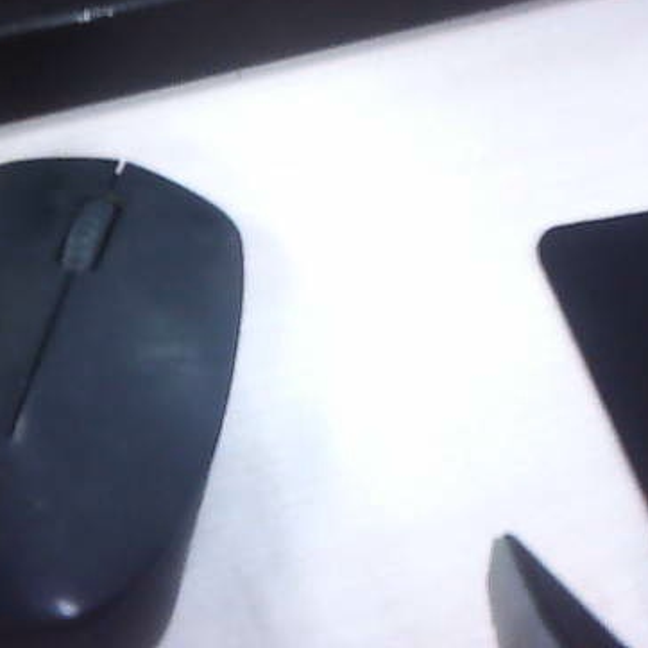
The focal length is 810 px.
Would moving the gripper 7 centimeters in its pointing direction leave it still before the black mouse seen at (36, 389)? No
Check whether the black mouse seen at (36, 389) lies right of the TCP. No
